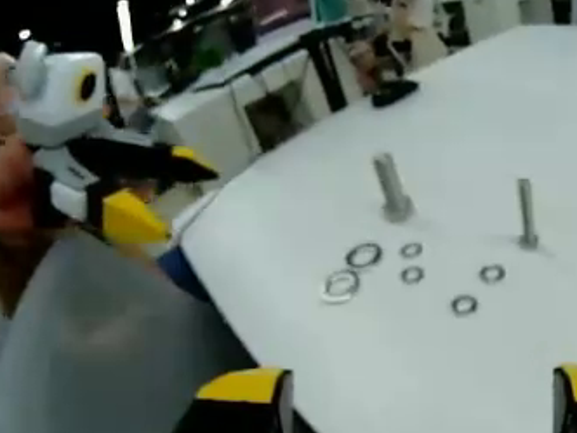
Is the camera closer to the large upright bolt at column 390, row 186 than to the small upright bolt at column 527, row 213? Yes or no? no
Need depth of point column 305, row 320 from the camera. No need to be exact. 30 centimetres
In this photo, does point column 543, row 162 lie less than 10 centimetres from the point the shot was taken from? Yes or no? no
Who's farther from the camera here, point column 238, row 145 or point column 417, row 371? point column 238, row 145
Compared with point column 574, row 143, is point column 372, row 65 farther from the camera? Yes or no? yes
